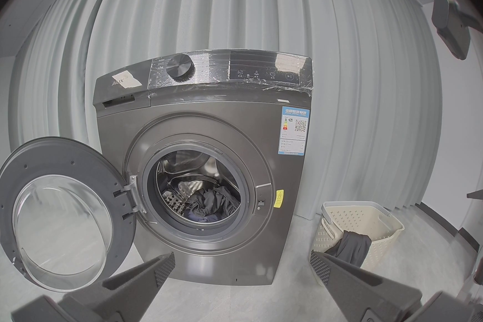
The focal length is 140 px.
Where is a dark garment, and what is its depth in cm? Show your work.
Pixel: (205, 202)
Endpoints: (211, 214), (213, 188)
Size in pixels = √((213 − 211)² + (214 − 188)²) = 26 px
Real size ≈ 10.7 cm
Depth = focal length × real size / size in pixels = 140 × 10.7 / 26 = 57.6 cm
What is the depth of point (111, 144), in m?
0.332
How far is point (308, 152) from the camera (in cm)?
89.6
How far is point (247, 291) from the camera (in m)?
0.555
